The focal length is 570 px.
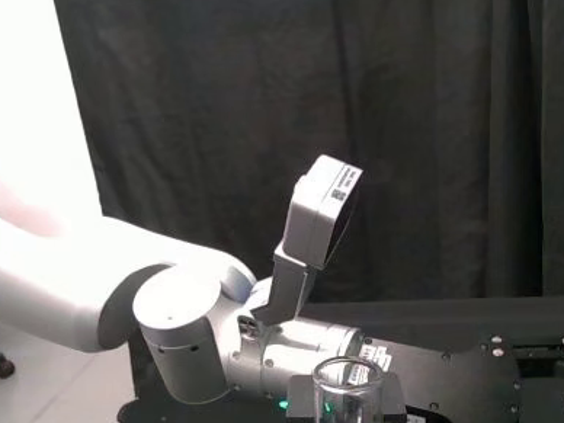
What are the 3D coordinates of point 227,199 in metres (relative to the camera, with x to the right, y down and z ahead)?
(-0.126, -0.028, 1.341)

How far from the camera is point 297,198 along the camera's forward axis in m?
0.267

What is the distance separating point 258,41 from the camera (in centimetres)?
120.3

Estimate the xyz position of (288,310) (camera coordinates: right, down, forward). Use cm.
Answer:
(0.4, 5.6, 32.9)

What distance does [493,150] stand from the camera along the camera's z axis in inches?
36.88

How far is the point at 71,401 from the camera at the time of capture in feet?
6.368

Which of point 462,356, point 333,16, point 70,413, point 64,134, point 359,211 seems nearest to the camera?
point 462,356

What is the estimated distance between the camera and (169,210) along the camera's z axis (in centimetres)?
139.0

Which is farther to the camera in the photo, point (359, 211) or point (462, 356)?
point (359, 211)

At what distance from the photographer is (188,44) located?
1.264 metres

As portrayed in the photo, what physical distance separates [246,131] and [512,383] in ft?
3.328

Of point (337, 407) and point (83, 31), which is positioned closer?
point (337, 407)

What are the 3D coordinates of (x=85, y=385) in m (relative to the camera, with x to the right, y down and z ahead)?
(-0.681, 0.604, 2.033)

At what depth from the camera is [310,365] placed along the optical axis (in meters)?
0.347

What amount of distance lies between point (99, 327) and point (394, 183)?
2.823 feet

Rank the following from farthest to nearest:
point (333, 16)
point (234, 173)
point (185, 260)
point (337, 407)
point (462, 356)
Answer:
point (234, 173) → point (333, 16) → point (185, 260) → point (462, 356) → point (337, 407)

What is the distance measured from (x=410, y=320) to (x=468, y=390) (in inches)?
13.96

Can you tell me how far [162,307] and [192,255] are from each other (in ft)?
0.193

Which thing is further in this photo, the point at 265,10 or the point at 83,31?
the point at 83,31

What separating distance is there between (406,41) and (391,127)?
171mm

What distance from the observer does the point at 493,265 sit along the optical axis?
3.256ft

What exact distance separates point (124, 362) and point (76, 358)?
0.685 feet

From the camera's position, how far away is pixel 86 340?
16.47 inches
